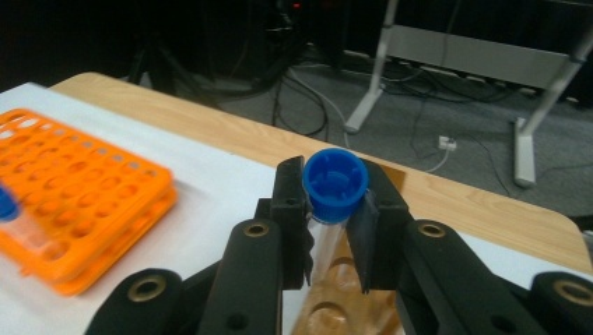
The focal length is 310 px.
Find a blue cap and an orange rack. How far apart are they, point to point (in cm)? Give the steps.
Blue cap: pixel (336, 173), depth ≈ 8.8 cm
Orange rack: pixel (95, 193), depth ≈ 26.7 cm
Offset across the image ≈ 19.0 cm
Depth offset = 26.7 - 8.8 = 17.9 cm
Total distance = sqrt(offset across the image^2 + depth offset^2) = sqrt(19.0^2 + 17.9^2) = 26.1 cm
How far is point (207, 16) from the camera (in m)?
1.361
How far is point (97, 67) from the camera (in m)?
1.313
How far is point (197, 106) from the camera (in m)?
0.495
